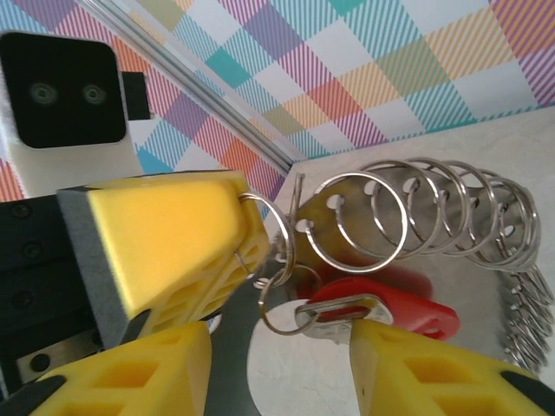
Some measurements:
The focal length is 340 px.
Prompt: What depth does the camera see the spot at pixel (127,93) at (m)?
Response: About 0.152 m

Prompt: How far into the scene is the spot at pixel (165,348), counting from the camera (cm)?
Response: About 7.5 cm

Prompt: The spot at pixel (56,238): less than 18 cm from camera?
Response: Yes

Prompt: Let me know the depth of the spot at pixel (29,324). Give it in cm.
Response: About 11.3 cm

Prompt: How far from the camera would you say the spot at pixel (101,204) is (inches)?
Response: About 3.3 in

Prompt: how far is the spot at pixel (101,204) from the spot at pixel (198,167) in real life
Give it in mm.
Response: About 781 mm

